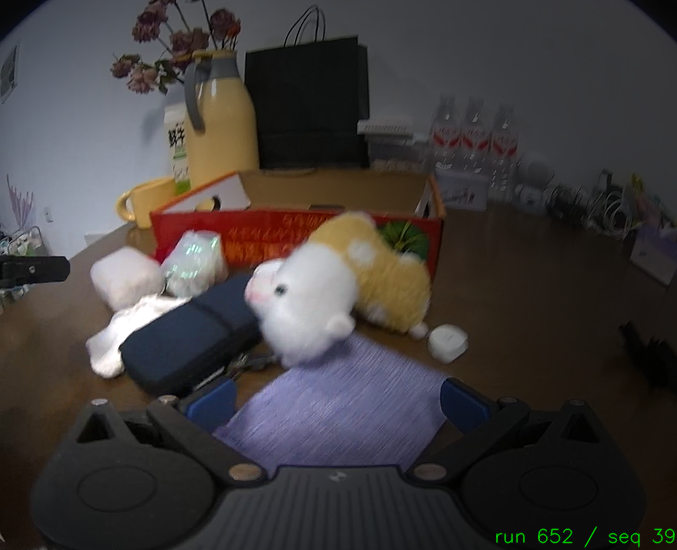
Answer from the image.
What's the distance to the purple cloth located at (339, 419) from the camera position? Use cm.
17.2 centimeters.

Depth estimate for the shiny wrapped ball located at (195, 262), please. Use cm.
25.1 centimeters.

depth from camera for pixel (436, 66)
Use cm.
49.6 centimeters.

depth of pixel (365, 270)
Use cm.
20.4 centimeters.

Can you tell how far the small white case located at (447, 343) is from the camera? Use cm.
21.5 centimeters.

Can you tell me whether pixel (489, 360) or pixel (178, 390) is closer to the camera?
Pixel (178, 390).

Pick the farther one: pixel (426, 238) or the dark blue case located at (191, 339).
Pixel (426, 238).

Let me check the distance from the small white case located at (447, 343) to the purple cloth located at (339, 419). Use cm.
9.7 centimeters.

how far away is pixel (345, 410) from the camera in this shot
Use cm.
17.7 centimeters.

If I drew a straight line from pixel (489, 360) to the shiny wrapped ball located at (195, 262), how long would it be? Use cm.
25.1 centimeters.

